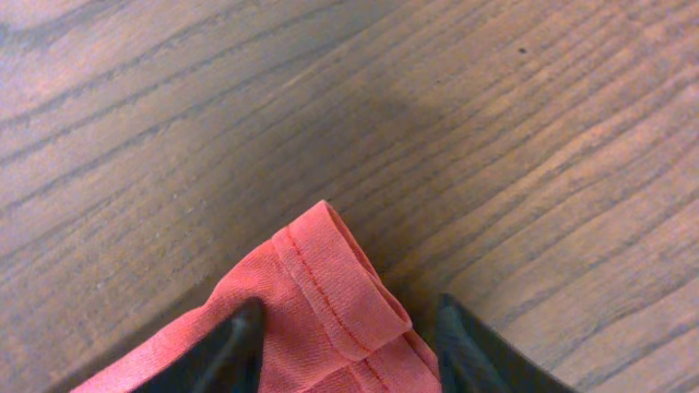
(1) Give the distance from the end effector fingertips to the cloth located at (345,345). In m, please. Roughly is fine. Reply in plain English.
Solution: Straight-line range from the fingertips to the cloth located at (345,345): 0.01 m.
